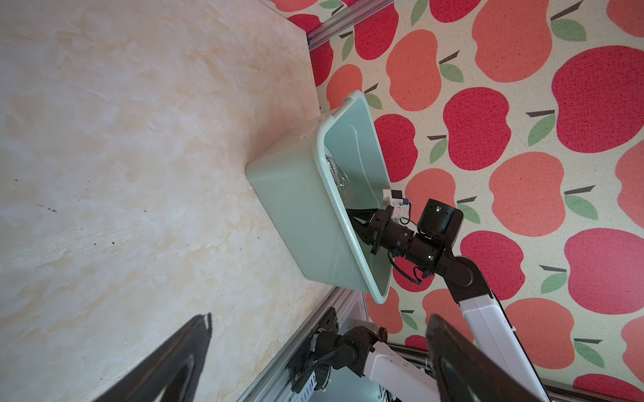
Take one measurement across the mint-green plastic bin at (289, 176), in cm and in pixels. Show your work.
Actual size: about 28.9 cm
Edge pixels: (286, 245), (390, 184)
Size in pixels = sqrt((390 - 286)^2 + (245 - 184)^2) = 121 px
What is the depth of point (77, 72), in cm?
25.7
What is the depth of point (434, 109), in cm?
59.9
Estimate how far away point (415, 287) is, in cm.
72.4
